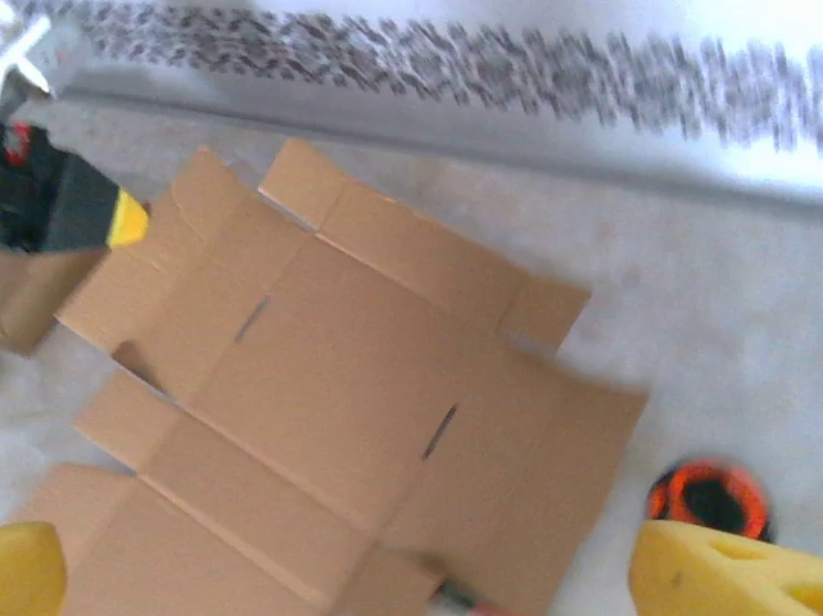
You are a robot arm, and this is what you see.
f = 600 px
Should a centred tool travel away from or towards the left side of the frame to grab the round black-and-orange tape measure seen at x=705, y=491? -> Away from
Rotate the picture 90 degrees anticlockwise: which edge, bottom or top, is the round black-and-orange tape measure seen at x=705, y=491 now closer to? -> Top
